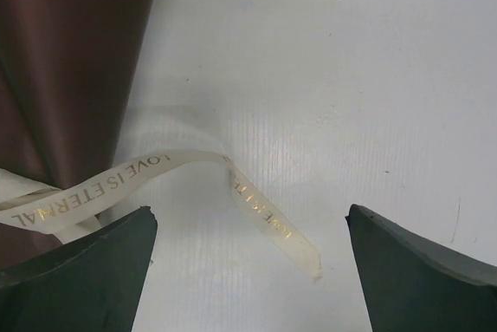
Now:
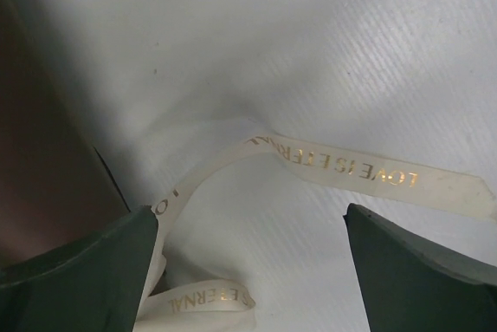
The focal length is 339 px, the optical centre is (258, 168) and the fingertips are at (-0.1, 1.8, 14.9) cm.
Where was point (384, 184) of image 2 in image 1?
[272, 229]
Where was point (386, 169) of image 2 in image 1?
[278, 221]
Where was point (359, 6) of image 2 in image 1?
[314, 129]
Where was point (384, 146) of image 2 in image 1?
[284, 207]
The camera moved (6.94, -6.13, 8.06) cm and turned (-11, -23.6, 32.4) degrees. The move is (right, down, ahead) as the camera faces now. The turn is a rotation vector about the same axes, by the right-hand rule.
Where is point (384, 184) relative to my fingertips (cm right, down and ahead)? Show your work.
Same point in image 1: (272, 229)
Lens distortion: small
Corrected for the turn = (272, 229) rotated by (11, 23.6, -32.4) degrees = (431, 108)
Parallax in y = 108 − 184 = -76 px
Pixels from centre = 108 − 168 = -60 px
Depth = (focal length × move down − pixels from centre × move ahead) / parallax = (339 × (-6.13) − (-60) × 8.06) / (-76) = (-2078.07 − (-483.6)) / (-76) = -1594.47 / (-76) = 21.0 cm
Right of the camera = (x − centre x) × depth / focal length = (384 − 258) × 21.0 / 339 = 7.8 cm
Down from the camera = (y − centre y) × depth / focal length = (184 − 168) × 21.0 / 339 = 1.0 cm
From the fingertips = (right, down, depth) − fingertips = (7.8, 1.0, 21.0) − (-0.1, 1.8, 14.9) = (7.9, -0.8, 6.1) cm
Is that point where the fingertips would close? no
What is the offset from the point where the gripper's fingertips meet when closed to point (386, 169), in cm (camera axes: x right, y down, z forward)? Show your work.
Same point in image 1: (278, 221)
Lens distortion: small
Corrected for the turn = (278, 221) rotated by (11, 23.6, -32.4) degrees = (433, 97)
Parallax in y = 97 − 169 = -72 px
Pixels from centre = 97 − 168 = -71 px
Depth = (focal length × move down − pixels from centre × move ahead) / parallax = (339 × (-6.13) − (-71) × 8.06) / (-72) = (-2078.07 − (-572.26)) / (-72) = -1505.81 / (-72) = 20.9 cm
Right of the camera = (x − centre x) × depth / focal length = (386 − 258) × 20.9 / 339 = 7.9 cm
Down from the camera = (y − centre y) × depth / focal length = (169 − 168) × 20.9 / 339 = 0.1 cm
From the fingertips = (right, down, depth) − fingertips = (7.9, 0.1, 20.9) − (-0.1, 1.8, 14.9) = (8.0, -1.7, 6.0) cm
Is that point where the fingertips would close? no
